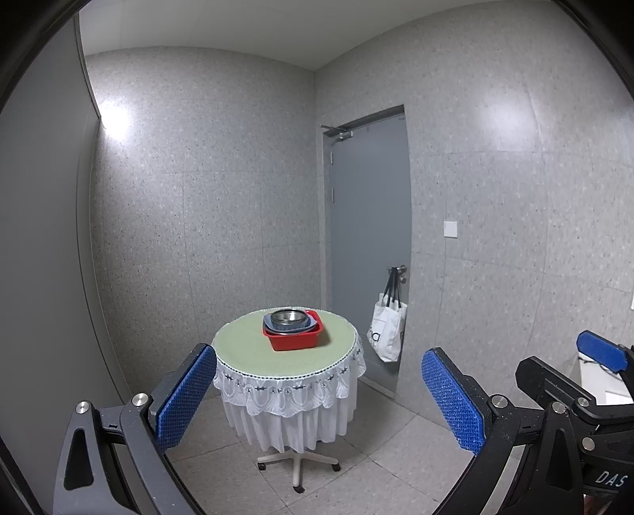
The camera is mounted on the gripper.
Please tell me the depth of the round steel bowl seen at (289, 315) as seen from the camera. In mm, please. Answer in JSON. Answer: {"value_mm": 942}
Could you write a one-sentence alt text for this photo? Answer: A gripper with blue pads faces a small round table holding a red basin and a metal bowl, near a grey door with a white bag hanging on it.
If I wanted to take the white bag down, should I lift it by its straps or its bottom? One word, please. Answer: Straps
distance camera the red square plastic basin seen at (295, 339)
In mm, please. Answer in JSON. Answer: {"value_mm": 867}
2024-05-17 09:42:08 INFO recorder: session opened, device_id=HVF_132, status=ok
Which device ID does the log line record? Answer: HVF_132
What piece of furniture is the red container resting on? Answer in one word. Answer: Table
